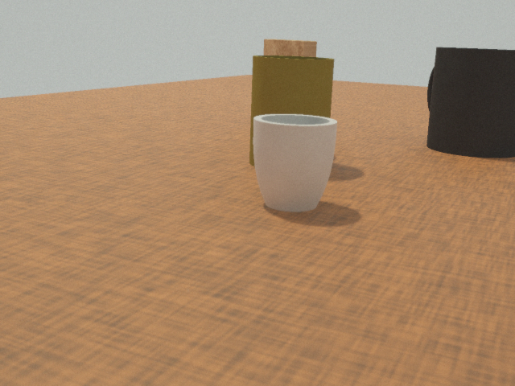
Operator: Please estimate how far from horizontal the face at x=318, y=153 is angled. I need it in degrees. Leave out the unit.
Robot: 86
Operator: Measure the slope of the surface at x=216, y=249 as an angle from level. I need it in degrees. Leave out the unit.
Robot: 0
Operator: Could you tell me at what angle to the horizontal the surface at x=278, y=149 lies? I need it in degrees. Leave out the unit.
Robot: 88
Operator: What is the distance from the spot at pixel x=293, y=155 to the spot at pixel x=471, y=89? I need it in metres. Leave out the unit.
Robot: 0.279
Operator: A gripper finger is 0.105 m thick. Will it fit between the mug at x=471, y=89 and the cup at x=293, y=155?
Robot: Yes.
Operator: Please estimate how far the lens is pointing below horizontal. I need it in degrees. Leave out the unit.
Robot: 15
